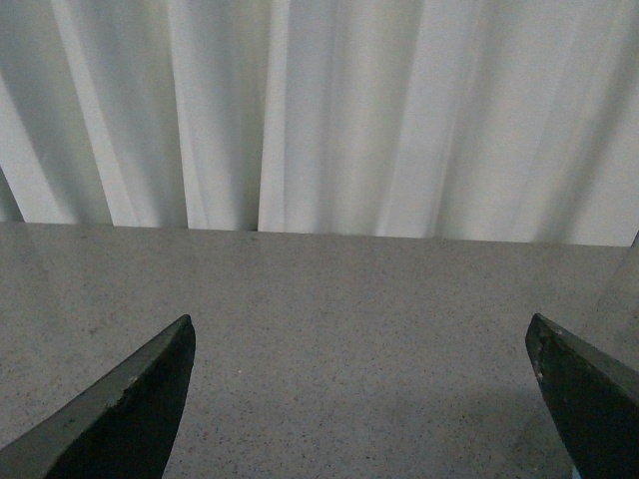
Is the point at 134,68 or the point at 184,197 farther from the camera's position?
the point at 184,197

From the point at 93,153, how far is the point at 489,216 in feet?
2.214

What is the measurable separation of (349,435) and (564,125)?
0.528 meters

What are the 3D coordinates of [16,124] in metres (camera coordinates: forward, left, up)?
(0.611, 0.469, 0.188)

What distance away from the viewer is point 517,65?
532mm

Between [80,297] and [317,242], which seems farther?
[317,242]

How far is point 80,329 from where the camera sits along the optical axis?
487 mm

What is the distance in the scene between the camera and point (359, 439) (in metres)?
0.367

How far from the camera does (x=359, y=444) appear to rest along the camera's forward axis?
1.192 feet

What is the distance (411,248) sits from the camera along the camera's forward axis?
26.56 inches

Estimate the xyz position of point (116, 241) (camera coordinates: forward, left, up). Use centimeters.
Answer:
(67.6, 34.6, 0.6)

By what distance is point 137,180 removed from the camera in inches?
26.37

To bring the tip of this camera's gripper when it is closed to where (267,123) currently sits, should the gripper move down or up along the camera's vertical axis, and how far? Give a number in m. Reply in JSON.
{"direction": "up", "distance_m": 0.204}

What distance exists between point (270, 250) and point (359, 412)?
13.18 inches

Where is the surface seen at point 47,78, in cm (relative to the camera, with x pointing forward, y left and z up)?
(59.8, 41.2, 25.3)

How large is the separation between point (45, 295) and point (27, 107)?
29.8 centimetres

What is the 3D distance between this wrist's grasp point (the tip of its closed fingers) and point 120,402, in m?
0.055

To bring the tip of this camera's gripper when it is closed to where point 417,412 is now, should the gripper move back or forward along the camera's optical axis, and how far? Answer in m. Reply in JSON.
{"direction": "forward", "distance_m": 0.293}

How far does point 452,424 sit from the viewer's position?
0.383 metres

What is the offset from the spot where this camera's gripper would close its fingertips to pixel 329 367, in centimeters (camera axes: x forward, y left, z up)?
(34.1, -0.3, -11.5)

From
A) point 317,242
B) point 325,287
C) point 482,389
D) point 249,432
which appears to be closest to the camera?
point 249,432

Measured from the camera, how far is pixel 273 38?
0.525 m

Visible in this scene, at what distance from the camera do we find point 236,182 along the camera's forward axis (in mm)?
675

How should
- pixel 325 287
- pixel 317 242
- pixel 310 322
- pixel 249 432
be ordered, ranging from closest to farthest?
pixel 249 432, pixel 310 322, pixel 325 287, pixel 317 242

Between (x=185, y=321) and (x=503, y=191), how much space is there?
0.645 meters

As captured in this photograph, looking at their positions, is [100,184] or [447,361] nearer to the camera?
[447,361]

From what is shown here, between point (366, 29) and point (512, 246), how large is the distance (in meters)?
0.428
